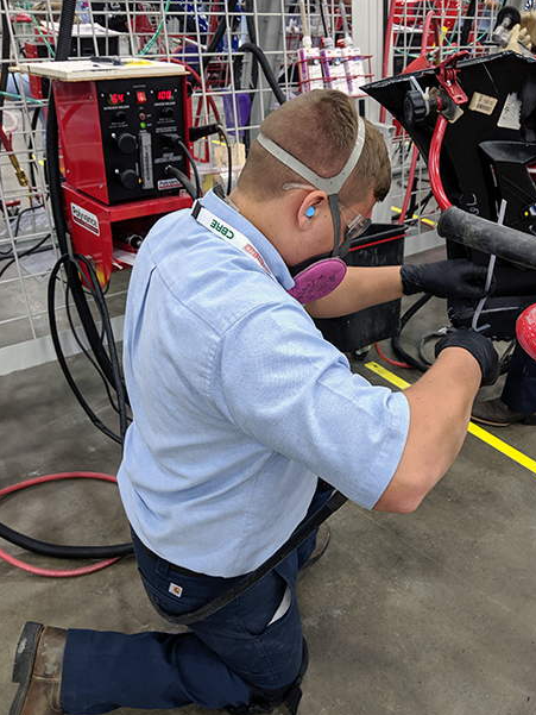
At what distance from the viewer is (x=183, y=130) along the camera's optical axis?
1931 mm

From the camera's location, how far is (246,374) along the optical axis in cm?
85

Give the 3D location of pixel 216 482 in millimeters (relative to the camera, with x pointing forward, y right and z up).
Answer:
(1091, -97, -238)

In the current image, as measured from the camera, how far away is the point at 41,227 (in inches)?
159

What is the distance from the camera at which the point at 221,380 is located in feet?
2.88

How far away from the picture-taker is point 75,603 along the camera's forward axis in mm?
1730

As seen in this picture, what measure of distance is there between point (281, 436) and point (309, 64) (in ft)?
7.32

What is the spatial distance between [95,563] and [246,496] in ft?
3.32

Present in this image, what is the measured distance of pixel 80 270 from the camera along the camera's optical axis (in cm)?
214

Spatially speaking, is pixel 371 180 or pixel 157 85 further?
pixel 157 85

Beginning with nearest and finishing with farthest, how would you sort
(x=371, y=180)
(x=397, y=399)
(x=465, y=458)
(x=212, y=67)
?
(x=397, y=399), (x=371, y=180), (x=465, y=458), (x=212, y=67)

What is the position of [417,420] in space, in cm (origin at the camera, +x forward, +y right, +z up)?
(94, 25, -10)

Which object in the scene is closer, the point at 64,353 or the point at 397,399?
the point at 397,399

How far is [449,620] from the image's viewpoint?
1.65 metres

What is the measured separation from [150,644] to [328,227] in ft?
3.42

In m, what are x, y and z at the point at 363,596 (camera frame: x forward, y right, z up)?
(1.73, 0.29, -0.72)

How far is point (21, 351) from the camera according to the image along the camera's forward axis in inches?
90.0

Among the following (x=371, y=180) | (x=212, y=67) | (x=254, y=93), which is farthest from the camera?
(x=212, y=67)

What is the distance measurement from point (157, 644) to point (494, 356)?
1.02 metres

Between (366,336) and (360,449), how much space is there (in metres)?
1.94

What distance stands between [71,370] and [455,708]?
227 cm

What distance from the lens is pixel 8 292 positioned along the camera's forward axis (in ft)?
12.1
